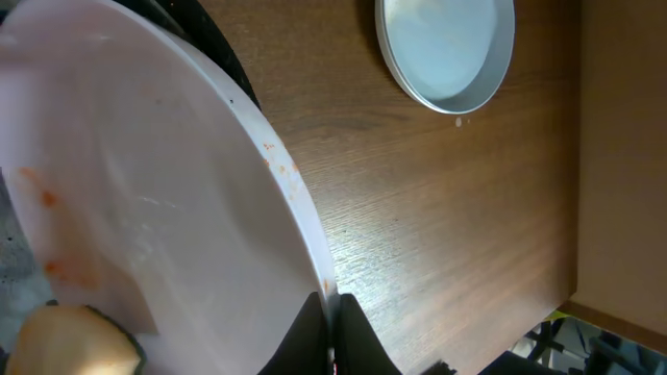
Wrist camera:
> Given the spot at pixel column 354, row 346 and the spot at pixel column 572, row 197, return the one farther from the camera.
The spot at pixel column 572, row 197.
> Quick one: depth of the spot at pixel column 649, row 336?
About 537 mm.
> Estimate how far the spot at pixel column 649, row 336 lies from the spot at pixel column 404, row 233 in the physical scene.
About 496 mm.
> Please report the distance between the lens and the spot at pixel column 516, row 249.
About 491 mm.
> Check which of the spot at pixel column 626, row 48 and the spot at pixel column 236, row 31 is farther from the camera.
The spot at pixel column 626, row 48.
> I'd like the distance from the camera to the spot at pixel column 404, row 233.
About 371 mm.
